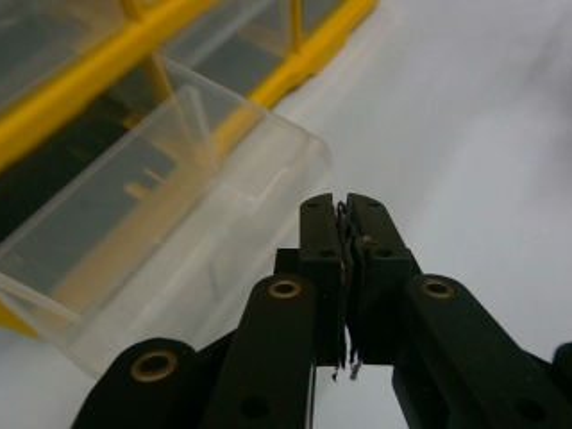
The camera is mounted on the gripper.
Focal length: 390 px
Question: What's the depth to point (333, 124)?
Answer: From where the picture was taken, point (333, 124) is about 11.7 in away.

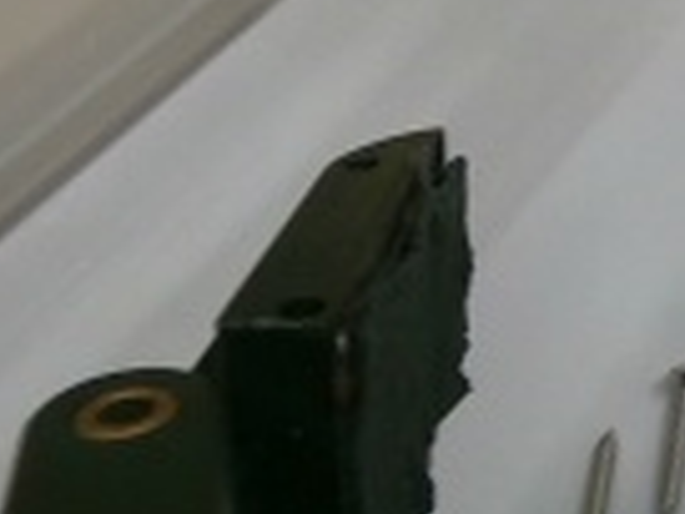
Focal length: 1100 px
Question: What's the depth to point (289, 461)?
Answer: From where the picture was taken, point (289, 461) is about 3.1 in away.

